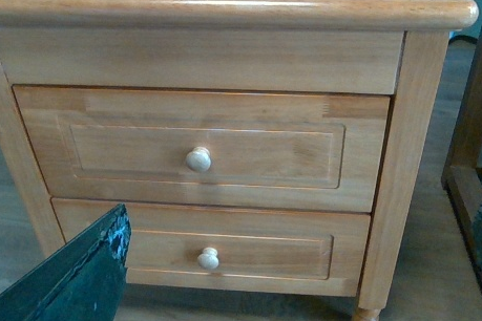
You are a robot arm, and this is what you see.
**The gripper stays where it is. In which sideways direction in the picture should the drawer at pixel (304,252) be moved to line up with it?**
left

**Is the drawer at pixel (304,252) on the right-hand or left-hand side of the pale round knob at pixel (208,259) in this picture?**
right

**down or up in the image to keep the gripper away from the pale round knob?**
up

